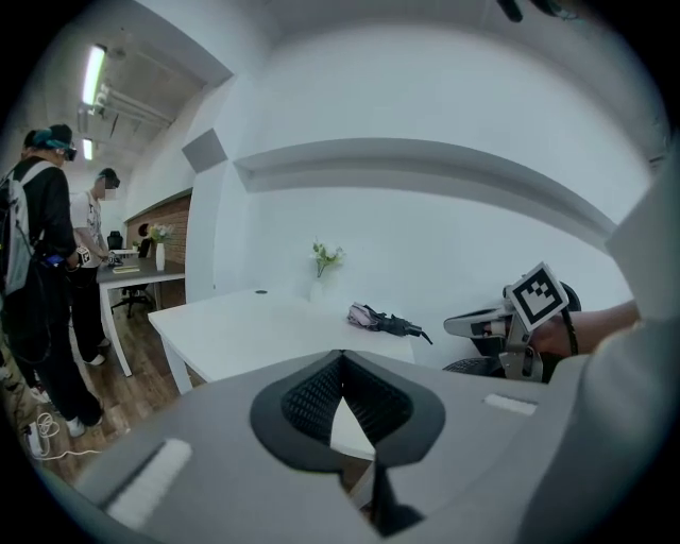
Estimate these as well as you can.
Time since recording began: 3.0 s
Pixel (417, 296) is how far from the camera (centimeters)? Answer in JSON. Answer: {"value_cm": 66.6}
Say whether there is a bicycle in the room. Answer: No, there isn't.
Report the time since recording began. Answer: 3.0 s
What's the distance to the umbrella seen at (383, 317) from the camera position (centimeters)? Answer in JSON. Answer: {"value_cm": 53.1}
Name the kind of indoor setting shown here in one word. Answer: Office
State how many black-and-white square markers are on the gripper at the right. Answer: Just one
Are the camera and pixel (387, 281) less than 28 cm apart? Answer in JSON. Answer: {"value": false}
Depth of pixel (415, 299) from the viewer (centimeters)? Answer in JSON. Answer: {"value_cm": 66.8}
